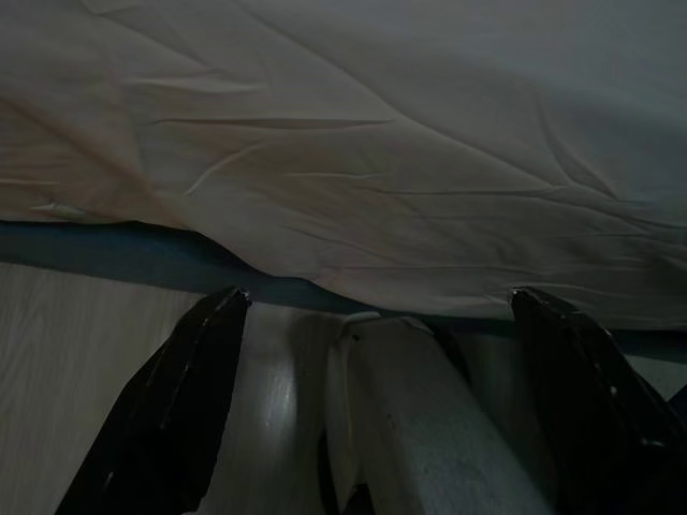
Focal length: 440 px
Input: What's the range from the camera to the spot at pixel (490, 194) (centimeters)? No need to be exact.
Output: Around 20 cm.
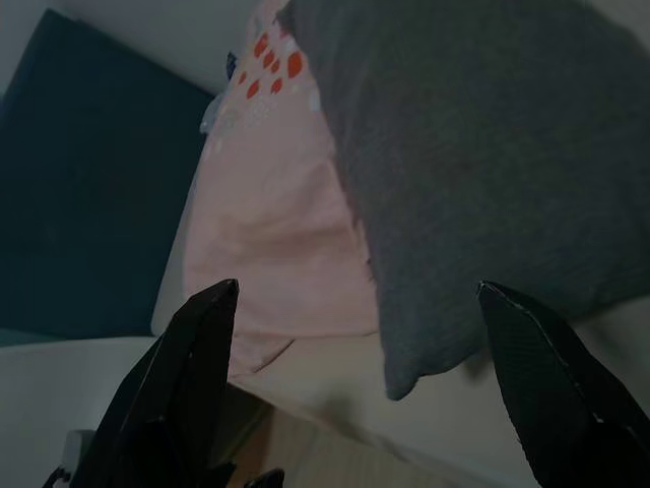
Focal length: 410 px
Input: What's the range from the camera to the spot at pixel (377, 118) (centimeters)? No need to be exact.
Output: Around 30 cm.
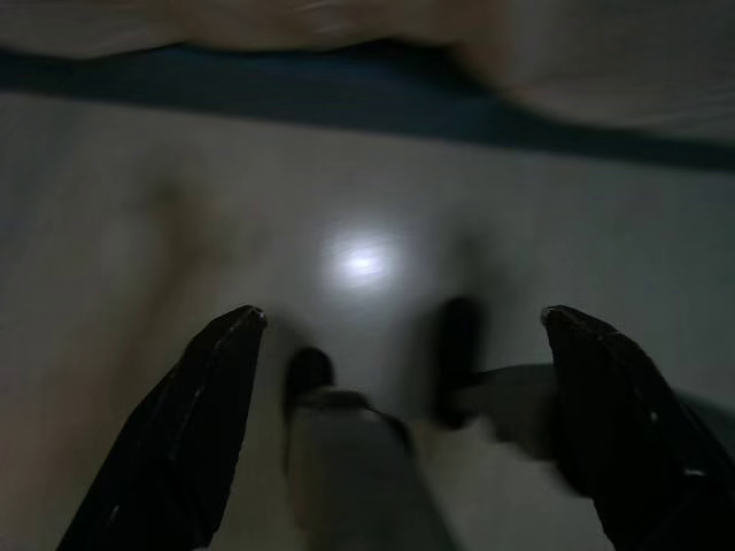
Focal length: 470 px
Input: What's the range from the camera to the spot at pixel (225, 352) (centimeters)? No need to be exact.
Output: Around 9 cm.
